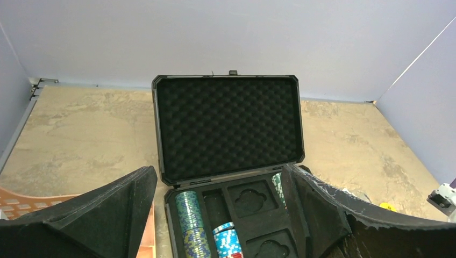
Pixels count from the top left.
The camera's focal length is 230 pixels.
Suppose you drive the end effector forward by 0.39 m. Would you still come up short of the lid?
No.
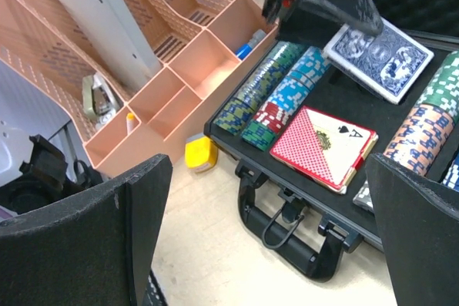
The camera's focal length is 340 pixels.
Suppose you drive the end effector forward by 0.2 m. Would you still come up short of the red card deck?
No.
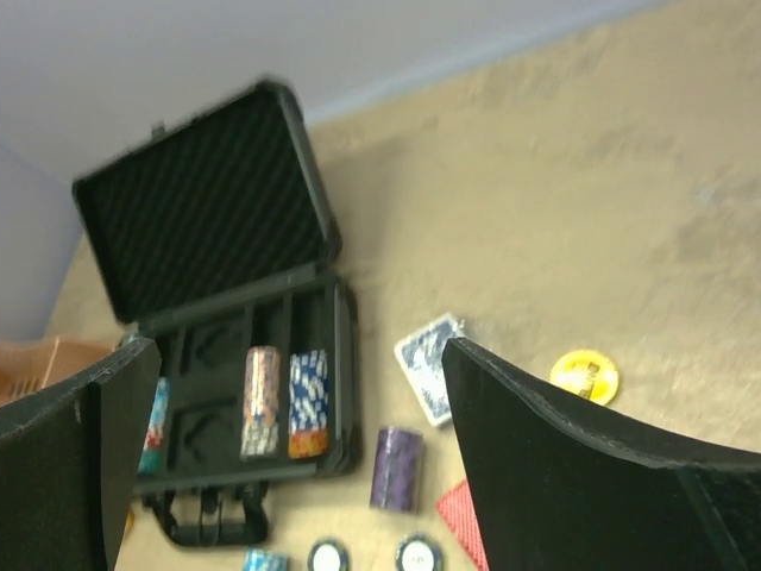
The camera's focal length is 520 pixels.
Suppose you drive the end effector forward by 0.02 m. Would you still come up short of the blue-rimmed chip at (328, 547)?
Yes.
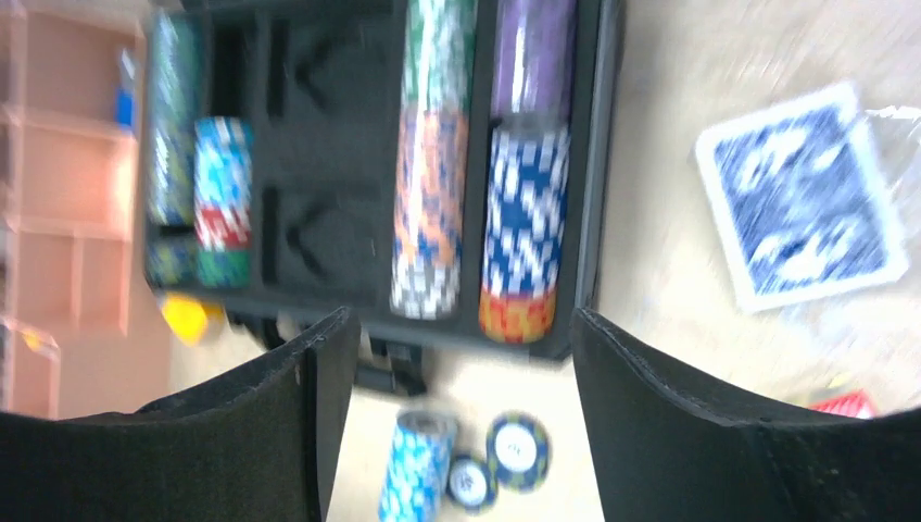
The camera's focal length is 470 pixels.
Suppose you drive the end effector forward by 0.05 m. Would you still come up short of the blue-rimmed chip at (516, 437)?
No.
